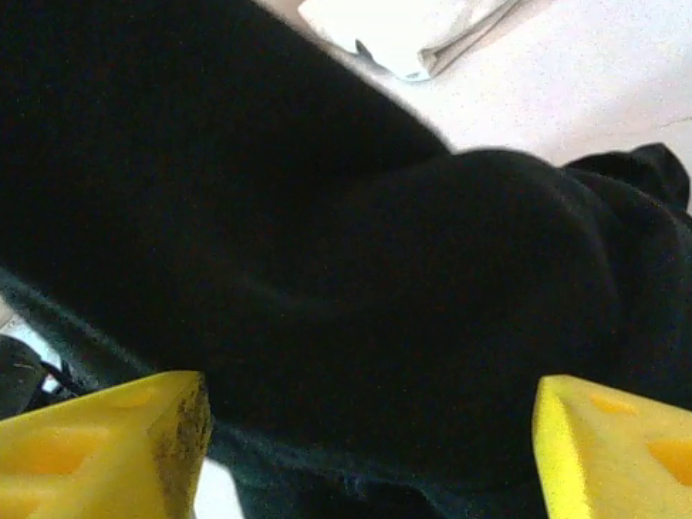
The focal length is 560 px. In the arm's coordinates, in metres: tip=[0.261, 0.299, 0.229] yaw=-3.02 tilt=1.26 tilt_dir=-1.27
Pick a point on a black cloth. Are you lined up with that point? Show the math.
Black cloth: at (377, 364)
Where the gripper would land if lowered straight down: (374, 402)
Error right in the picture ~ 0.001 m
Error up in the picture ~ 0.006 m
Picture right, in the arm's axes = (cos(yaw), sin(yaw)) = (cos(-3.02), sin(-3.02)) = (-0.993, -0.121)
Picture up, in the arm's axes = (-sin(yaw), cos(yaw)) = (0.121, -0.993)
Move = error right * picture right + error up * picture up = 0.001 * (-0.993, -0.121) + 0.006 * (0.121, -0.993) = (0.000, -0.006) m
New position = tip + move = (0.261, 0.299) + (0.000, -0.006) = (0.261, 0.293) m
Distance to move = sqrt(0.000**2 + (-0.006)**2) = 0.006 m
Lined up (within 0.02 m)? 0.006 < 0.02, so yes
